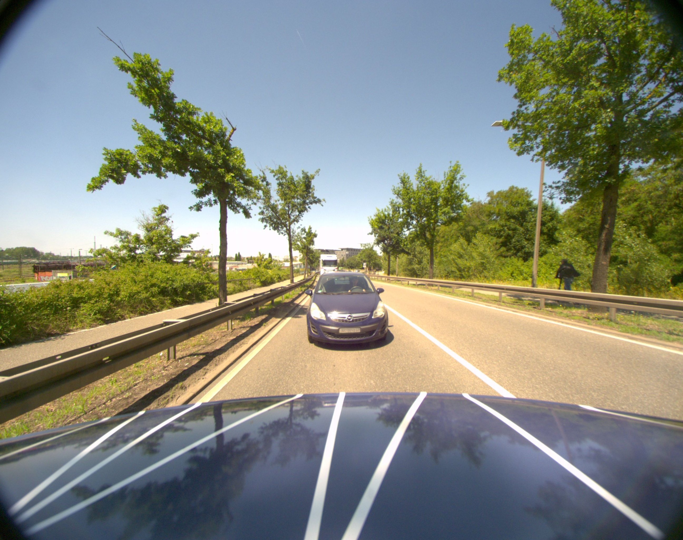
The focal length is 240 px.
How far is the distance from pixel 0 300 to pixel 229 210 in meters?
4.57

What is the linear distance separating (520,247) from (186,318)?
1298 inches

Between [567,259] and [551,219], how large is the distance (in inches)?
739

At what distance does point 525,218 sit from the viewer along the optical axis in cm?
2804

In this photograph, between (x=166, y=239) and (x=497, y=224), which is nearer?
(x=166, y=239)

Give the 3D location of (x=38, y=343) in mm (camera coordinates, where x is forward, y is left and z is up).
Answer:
(5009, 6352, -1471)

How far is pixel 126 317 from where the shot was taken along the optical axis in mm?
7075

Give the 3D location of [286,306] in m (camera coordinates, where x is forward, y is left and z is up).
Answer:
(10.07, 2.35, -1.43)

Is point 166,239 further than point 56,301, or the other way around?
point 166,239

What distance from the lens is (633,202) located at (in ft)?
54.8

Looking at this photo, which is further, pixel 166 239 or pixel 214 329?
pixel 166 239

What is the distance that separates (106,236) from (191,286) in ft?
18.7

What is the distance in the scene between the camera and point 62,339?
5.37 m

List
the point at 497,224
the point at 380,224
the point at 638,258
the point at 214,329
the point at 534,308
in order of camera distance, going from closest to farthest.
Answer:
the point at 214,329, the point at 534,308, the point at 638,258, the point at 380,224, the point at 497,224

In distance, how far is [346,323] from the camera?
4.54m

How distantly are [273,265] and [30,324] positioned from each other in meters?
34.4

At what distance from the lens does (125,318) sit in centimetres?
697

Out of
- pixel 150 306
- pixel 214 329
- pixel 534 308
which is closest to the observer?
pixel 214 329

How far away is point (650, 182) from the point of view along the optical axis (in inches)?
703

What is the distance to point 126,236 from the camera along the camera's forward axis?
39.5ft

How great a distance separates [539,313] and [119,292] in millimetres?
13339

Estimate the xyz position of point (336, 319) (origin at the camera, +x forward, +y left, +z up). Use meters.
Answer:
(4.43, 0.11, -0.86)

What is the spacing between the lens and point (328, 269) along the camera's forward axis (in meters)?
35.7
